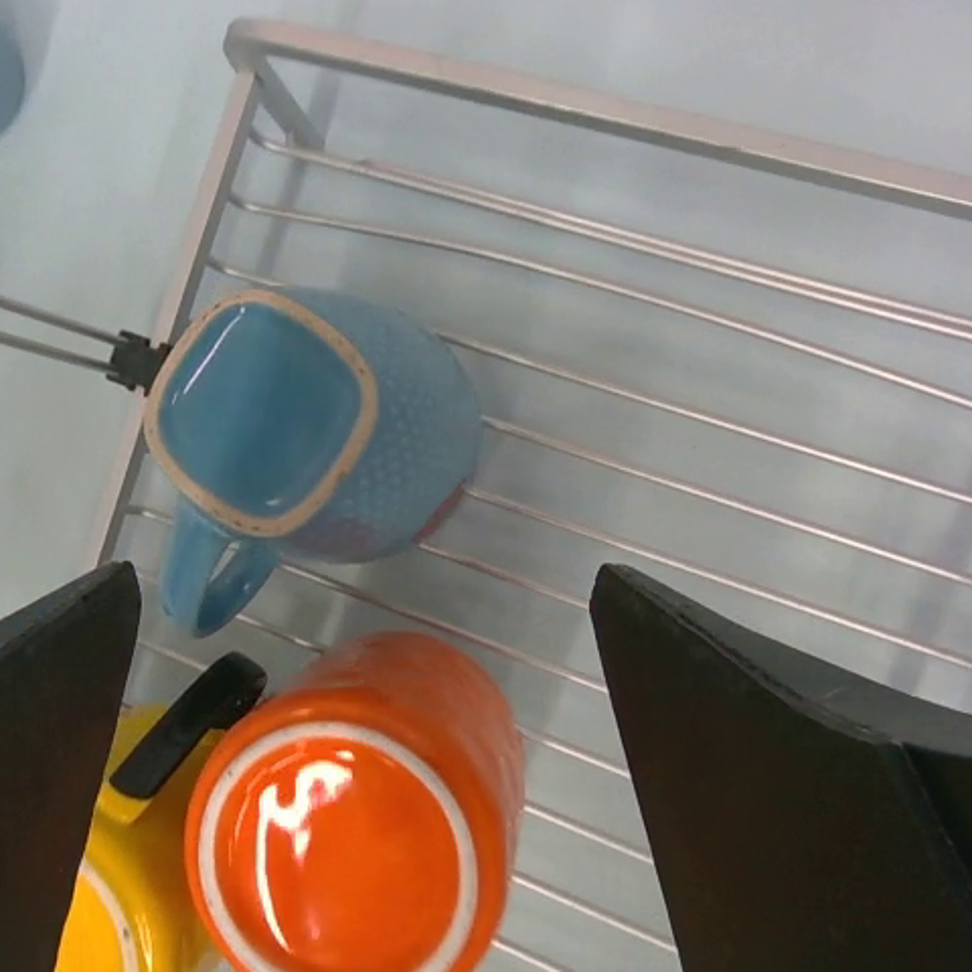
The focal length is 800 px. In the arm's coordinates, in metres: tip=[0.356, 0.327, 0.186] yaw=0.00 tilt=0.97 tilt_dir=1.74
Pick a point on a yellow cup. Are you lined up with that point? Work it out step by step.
Yellow cup: at (106, 892)
Where the gripper would land, going straight down: (468, 560)
Gap right in the image ≈ -0.080 m
Gap up in the image ≈ -0.084 m
Image right, in the arm's axes = (cos(yaw), sin(yaw)) = (cos(0.00), sin(0.00)) = (1.000, 0.000)
Image up, in the arm's axes = (-sin(yaw), cos(yaw)) = (0.000, 1.000)
Move = gap right * image right + gap up * image up = -0.080 * (1.000, 0.000) + (-0.084) * (0.000, 1.000) = (-0.080, -0.084) m
New position = tip + move = (0.356, 0.327) + (-0.080, -0.084) = (0.276, 0.243) m
Length of the move = sqrt((-0.080)^2 + (-0.084)^2) = 0.116 m
Lined up (within 0.02 m)? 0.116 >= 0.02, so no
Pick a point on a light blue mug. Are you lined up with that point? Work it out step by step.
Light blue mug: at (320, 424)
Where the gripper would land, going straight down: (468, 560)
Gap right in the image ≈ -0.015 m
Gap up in the image ≈ 0.033 m
Image right, in the arm's axes = (cos(yaw), sin(yaw)) = (cos(0.00), sin(0.00)) = (1.000, 0.000)
Image up, in the arm's axes = (-sin(yaw), cos(yaw)) = (0.000, 1.000)
Move = gap right * image right + gap up * image up = -0.015 * (1.000, 0.000) + 0.033 * (0.000, 1.000) = (-0.015, 0.033) m
New position = tip + move = (0.356, 0.327) + (-0.015, 0.033) = (0.341, 0.360) m
Length of the move = sqrt((-0.015)^2 + 0.033^2) = 0.036 m
Lined up (within 0.02 m)? 0.036 >= 0.02, so no
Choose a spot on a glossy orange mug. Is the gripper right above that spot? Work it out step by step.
Glossy orange mug: at (351, 798)
Where the gripper would land, going straight down: (468, 560)
Gap right in the image ≈ -0.015 m
Gap up in the image ≈ -0.057 m
Image right, in the arm's axes = (cos(yaw), sin(yaw)) = (cos(0.00), sin(0.00)) = (1.000, 0.000)
Image up, in the arm's axes = (-sin(yaw), cos(yaw)) = (0.000, 1.000)
Move = gap right * image right + gap up * image up = -0.015 * (1.000, 0.000) + (-0.057) * (0.000, 1.000) = (-0.015, -0.057) m
New position = tip + move = (0.356, 0.327) + (-0.015, -0.057) = (0.341, 0.270) m
Length of the move = sqrt((-0.015)^2 + (-0.057)^2) = 0.059 m
Lined up (within 0.02 m)? 0.059 >= 0.02, so no
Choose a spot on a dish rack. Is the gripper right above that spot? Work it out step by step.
Dish rack: at (624, 112)
Where the gripper would land, going straight down: (468, 560)
Gap right in the image ≈ 0.055 m
Gap up in the image ≈ 0.122 m
Image right, in the arm's axes = (cos(yaw), sin(yaw)) = (cos(0.00), sin(0.00)) = (1.000, 0.000)
Image up, in the arm's axes = (-sin(yaw), cos(yaw)) = (0.000, 1.000)
Move = gap right * image right + gap up * image up = 0.055 * (1.000, 0.000) + 0.122 * (0.000, 1.000) = (0.055, 0.122) m
New position = tip + move = (0.356, 0.327) + (0.055, 0.122) = (0.411, 0.449) m
Length of the move = sqrt(0.055^2 + 0.122^2) = 0.134 m
Lined up (within 0.02 m)? 0.134 >= 0.02, so no
